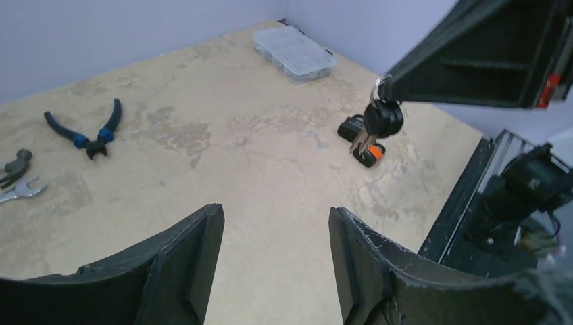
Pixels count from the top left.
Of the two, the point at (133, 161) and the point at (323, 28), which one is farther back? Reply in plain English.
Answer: I'd go with the point at (323, 28).
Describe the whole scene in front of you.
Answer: You are looking over a beige table with your two dark gripper fingers at the bottom of the view. Blue-handled pliers and other tools lie on the left, and a clear plastic box sits near the far edge. Black robot parts reach in from the right, near a small black and orange item on the table.
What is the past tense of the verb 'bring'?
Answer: Brought
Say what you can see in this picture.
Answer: A pale tabletop holds a few hand tools, a clear plastic container and a small black and orange item, with black robot parts in the foreground and at the right.
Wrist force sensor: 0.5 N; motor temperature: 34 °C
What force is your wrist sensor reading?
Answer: 0.5 N
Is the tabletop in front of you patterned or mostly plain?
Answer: It is mostly plain and pale beige, with a few faint smudges.
